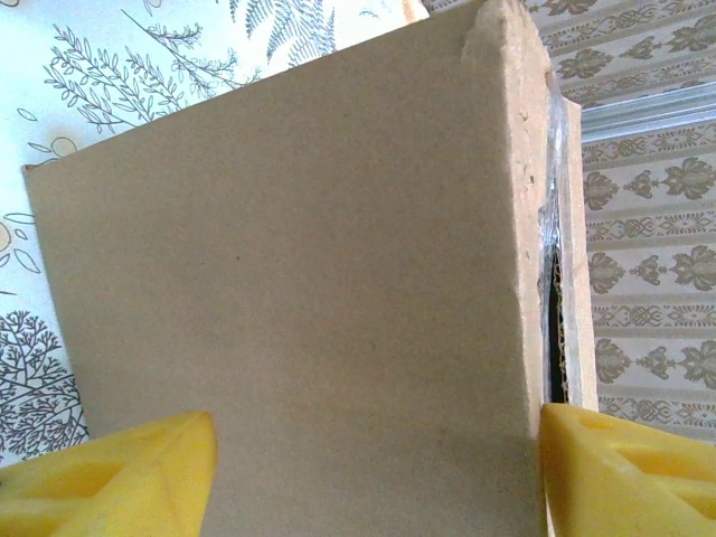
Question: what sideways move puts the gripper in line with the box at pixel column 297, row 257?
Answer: Left by 1.7 cm.

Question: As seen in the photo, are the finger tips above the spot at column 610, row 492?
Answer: Yes.

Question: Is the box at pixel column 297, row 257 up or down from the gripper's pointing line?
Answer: Up.

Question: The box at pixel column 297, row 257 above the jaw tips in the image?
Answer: Yes.

